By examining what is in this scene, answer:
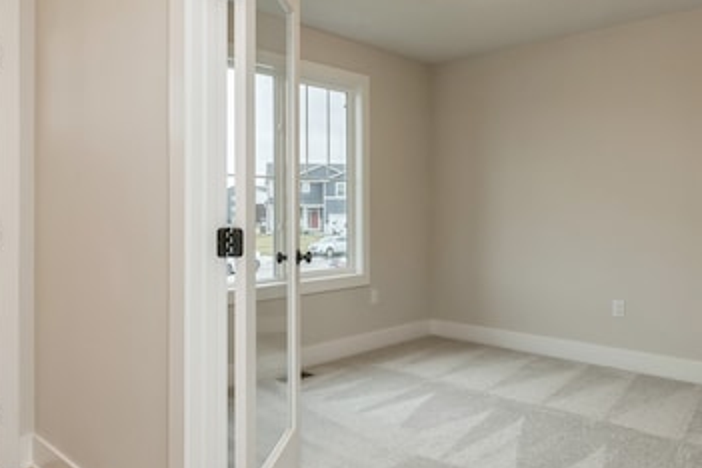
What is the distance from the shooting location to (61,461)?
2.26 metres

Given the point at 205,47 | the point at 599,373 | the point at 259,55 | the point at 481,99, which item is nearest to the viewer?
the point at 205,47

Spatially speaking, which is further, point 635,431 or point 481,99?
point 481,99

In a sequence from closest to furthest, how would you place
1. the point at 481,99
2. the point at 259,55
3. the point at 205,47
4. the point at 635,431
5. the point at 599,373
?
the point at 205,47 < the point at 259,55 < the point at 635,431 < the point at 599,373 < the point at 481,99

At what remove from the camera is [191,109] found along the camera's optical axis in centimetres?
157

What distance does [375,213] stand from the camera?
4606 millimetres

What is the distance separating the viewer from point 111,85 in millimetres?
1927

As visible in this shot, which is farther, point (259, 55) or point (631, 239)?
point (631, 239)

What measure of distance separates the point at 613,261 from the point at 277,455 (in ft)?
9.98

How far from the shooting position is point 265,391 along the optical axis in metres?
2.04

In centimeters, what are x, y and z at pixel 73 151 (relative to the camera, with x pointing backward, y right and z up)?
(-214, -107, 32)

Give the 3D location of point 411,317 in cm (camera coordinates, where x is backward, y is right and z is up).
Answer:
(-498, 49, -70)

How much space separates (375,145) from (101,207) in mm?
2857

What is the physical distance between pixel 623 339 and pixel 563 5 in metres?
2.29

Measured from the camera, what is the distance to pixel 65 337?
7.32ft

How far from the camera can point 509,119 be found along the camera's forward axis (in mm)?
4671

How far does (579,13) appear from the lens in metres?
3.84

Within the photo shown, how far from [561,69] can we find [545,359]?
2.15m

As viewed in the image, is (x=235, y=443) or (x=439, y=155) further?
(x=439, y=155)

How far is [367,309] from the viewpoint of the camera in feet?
14.9

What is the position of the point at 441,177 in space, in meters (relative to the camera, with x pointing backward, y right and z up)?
(-5.11, 0.77, 0.50)

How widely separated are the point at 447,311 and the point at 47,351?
3.45 meters

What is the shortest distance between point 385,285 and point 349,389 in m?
1.25
